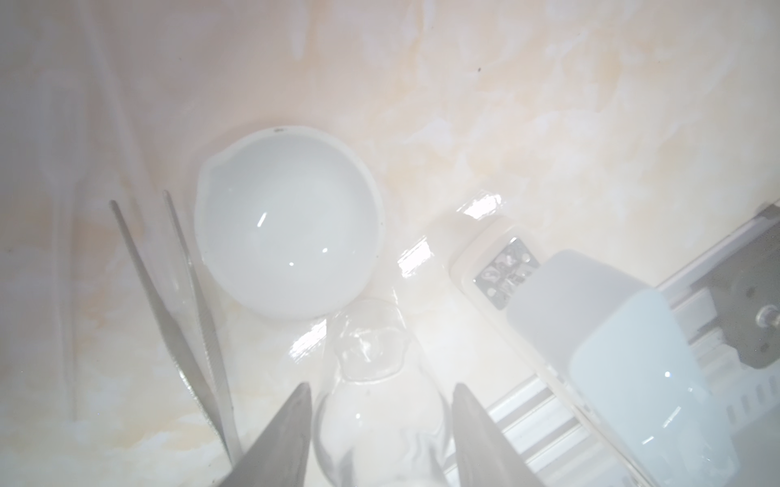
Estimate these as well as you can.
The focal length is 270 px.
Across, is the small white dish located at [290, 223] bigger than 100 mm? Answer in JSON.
{"value": false}
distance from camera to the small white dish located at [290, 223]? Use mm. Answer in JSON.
{"value_mm": 107}
